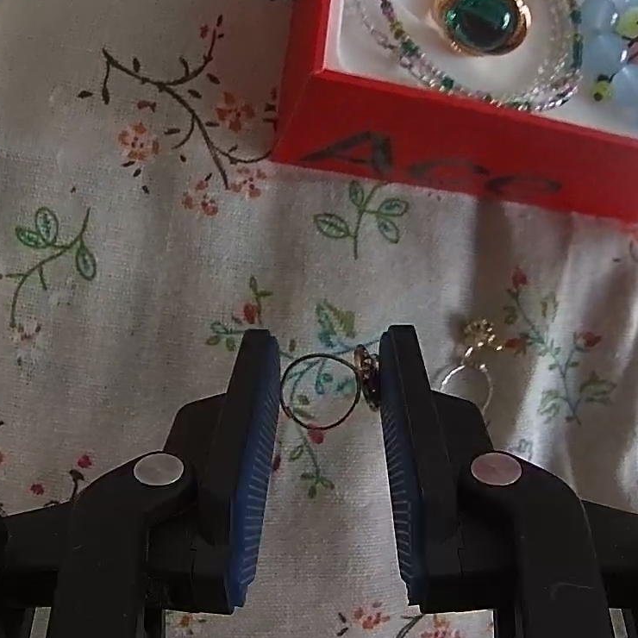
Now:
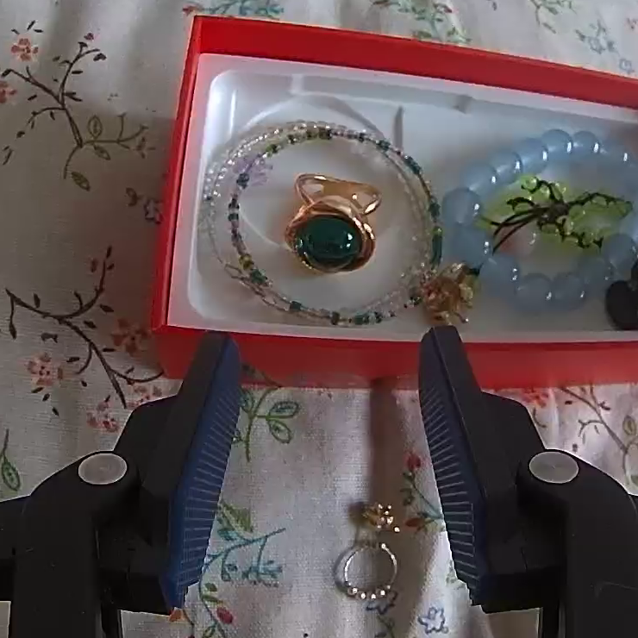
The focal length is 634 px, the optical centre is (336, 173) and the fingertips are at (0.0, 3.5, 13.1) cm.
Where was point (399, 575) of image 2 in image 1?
[493, 401]
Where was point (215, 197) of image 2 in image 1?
out of view
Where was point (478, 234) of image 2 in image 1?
[615, 42]
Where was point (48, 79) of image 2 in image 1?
out of view
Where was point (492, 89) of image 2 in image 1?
out of view
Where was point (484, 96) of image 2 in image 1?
out of view
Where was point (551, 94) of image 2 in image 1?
out of view
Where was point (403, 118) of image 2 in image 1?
out of view
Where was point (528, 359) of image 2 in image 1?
out of view
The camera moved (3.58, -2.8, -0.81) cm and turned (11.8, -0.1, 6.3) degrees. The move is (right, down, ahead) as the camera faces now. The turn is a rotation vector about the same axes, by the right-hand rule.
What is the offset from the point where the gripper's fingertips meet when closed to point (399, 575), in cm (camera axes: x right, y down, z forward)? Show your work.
In image 1: (493, 401)
Lens distortion: noticeable, but triangulation still works here
Corrected for the turn = (493, 401) rotated by (-11.8, 0.1, -6.3) degrees = (544, 541)
Parallax in x = 544 - 399 = 145 px
Pixels from centre = 544 - 336 = 208 px
Depth = (focal length × move right - pixels from centre × move ahead) / parallax = (634 × 3.58 - 208 × (-0.81)) / 145 = (2269.72 - (-168.48)) / 145 = 2438.2 / 145 = 16.8 cm
Right of the camera ≈ 2.0 cm
Down from the camera ≈ 12.5 cm
From the fingertips = (right, down, depth) - fingertips = (2.0, 12.5, 16.8) - (0.0, 3.5, 13.1) = (2.0, 9.0, 3.7) cm
Would closing now pinch that exact spot? no
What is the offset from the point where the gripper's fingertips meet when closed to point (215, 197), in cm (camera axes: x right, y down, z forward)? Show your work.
In image 1: out of view, so can't triangulate
Depth ≈ 17.3 cm
Right of the camera = (x - centre x) × depth / focal length = (215 - 336) × 17.3 / 634 = -3.3 cm
Down from the camera = (y - centre y) × depth / focal length = (197 - 173) × 17.3 / 634 = 0.7 cm
From the fingertips = (right, down, depth) - fingertips = (-3.3, 0.7, 17.3) - (0.0, 3.5, 13.1) = (-3.3, -2.8, 4.2) cm
Would closing now pinch that exact spot? no
